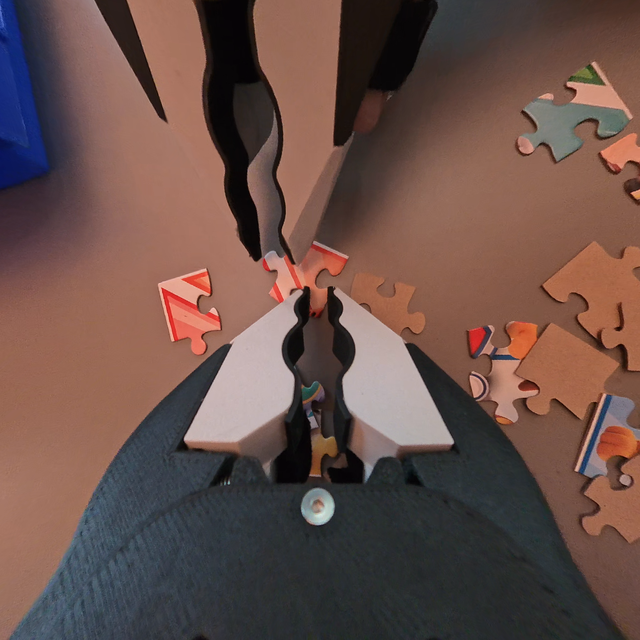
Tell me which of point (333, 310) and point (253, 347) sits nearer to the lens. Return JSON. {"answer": "point (253, 347)"}
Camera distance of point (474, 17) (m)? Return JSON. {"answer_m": 0.142}
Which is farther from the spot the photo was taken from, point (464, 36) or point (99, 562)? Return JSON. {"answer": "point (464, 36)"}
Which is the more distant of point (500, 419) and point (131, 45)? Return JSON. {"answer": "point (500, 419)"}
